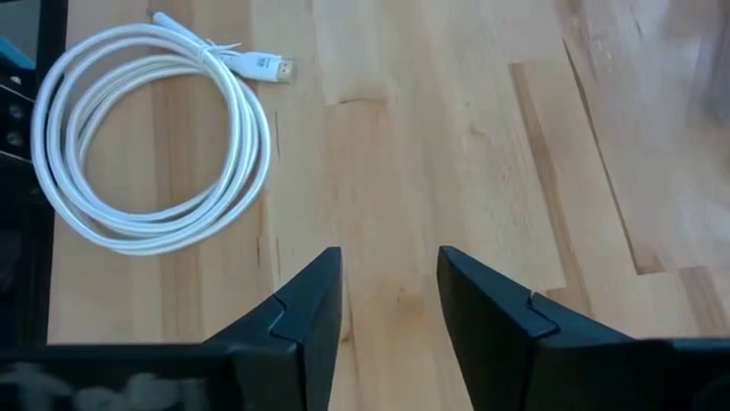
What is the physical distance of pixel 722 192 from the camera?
0.234m

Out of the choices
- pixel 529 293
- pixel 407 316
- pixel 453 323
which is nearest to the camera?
pixel 529 293

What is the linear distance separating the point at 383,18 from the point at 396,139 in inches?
3.78

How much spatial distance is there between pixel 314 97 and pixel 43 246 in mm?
198

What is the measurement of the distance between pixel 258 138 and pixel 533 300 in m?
0.210

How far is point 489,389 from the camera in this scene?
0.264 feet

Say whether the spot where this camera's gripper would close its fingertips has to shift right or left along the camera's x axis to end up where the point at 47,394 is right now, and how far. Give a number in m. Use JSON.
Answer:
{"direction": "left", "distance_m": 0.041}

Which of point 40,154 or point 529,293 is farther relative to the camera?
point 40,154

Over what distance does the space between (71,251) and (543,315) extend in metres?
0.276

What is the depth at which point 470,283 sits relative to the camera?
88 mm

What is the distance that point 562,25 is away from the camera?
266mm

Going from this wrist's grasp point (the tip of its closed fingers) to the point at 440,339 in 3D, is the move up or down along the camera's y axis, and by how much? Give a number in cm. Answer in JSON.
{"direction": "down", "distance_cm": 6.1}

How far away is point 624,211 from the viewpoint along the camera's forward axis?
23.2 centimetres

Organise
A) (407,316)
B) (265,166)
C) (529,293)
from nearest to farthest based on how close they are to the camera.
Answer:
(529,293)
(407,316)
(265,166)

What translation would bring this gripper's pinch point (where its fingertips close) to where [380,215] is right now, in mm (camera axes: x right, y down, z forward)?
(0, -11, 127)

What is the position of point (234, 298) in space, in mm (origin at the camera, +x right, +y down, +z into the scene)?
(-78, 58, 226)

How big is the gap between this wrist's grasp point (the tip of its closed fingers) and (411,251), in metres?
0.123

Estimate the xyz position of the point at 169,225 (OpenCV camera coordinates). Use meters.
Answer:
(-0.117, 0.013, 0.224)

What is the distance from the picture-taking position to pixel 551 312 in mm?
70

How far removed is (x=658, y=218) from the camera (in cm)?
23.1

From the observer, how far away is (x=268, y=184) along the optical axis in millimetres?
244

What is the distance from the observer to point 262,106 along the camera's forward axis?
25.7cm

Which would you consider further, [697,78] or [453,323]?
[697,78]

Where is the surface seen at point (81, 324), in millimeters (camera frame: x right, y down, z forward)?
(-171, 74, 224)

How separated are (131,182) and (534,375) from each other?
0.861ft

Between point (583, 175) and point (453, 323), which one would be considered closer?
point (453, 323)

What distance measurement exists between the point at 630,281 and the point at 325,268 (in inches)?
8.59
